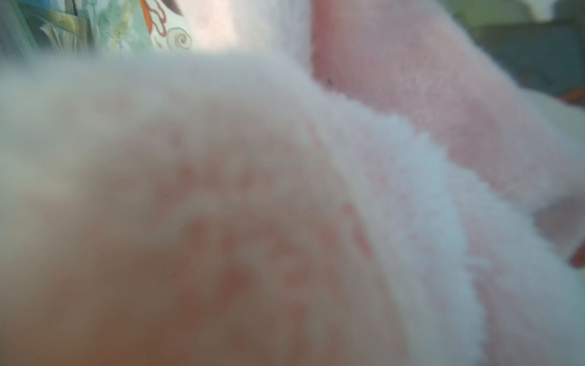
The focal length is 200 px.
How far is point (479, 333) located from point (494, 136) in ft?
0.19

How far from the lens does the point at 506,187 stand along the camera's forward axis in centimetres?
6.2

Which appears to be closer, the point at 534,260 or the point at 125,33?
the point at 534,260

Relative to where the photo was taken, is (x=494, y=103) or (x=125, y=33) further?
(x=125, y=33)

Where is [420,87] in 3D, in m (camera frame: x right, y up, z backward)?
(0.039, 0.028, -0.067)

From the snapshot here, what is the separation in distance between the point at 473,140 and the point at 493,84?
0.02 meters

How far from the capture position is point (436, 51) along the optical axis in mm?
64

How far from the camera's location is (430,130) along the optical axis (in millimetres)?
67

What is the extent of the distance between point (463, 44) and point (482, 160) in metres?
0.03

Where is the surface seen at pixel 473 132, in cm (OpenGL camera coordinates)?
(5.4, 1.4, -6.5)

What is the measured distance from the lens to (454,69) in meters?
0.06

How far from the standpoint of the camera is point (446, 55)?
0.06 meters

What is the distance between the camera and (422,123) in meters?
0.07

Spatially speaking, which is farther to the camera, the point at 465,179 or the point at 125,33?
the point at 125,33

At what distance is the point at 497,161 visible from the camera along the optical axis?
6.3 centimetres

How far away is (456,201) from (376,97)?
40mm

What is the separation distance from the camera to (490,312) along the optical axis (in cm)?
6.2

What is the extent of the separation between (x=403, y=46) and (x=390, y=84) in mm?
11

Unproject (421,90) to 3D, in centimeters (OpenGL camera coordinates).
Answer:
(3.9, 2.7, -6.7)

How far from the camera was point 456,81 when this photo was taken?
6.5 cm
